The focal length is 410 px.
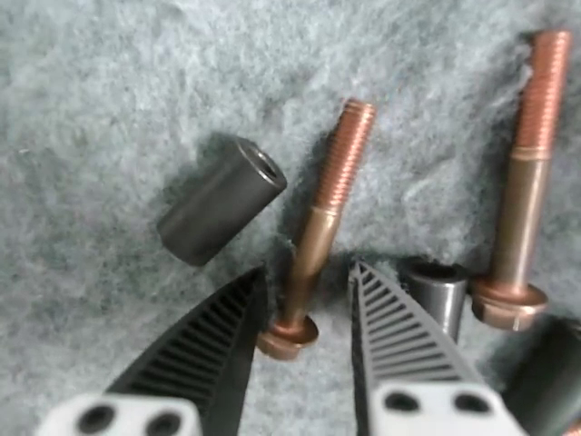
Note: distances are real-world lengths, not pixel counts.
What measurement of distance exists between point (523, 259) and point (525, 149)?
28 millimetres

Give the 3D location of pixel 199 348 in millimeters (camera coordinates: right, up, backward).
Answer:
(-21, -29, -92)

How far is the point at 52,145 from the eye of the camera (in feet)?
0.379

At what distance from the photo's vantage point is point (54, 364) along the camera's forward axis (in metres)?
0.138

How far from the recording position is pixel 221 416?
8.5 cm

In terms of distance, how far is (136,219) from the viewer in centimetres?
12.0

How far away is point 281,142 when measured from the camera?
0.360 feet

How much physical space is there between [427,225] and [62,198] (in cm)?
10.5

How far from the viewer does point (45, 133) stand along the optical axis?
0.376ft

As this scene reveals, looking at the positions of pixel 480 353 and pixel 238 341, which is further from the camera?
pixel 480 353

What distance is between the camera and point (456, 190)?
11.0 cm

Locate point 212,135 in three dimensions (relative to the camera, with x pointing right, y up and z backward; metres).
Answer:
(-0.021, 0.022, -0.111)

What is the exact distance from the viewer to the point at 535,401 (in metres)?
0.114

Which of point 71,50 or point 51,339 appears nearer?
point 71,50

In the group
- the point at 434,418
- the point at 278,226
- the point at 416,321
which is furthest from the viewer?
the point at 278,226

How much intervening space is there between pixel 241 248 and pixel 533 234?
7.7cm

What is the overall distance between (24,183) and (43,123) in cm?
1.9

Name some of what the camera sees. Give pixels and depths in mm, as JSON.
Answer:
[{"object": "bolt", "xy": [333, 182], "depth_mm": 105}]
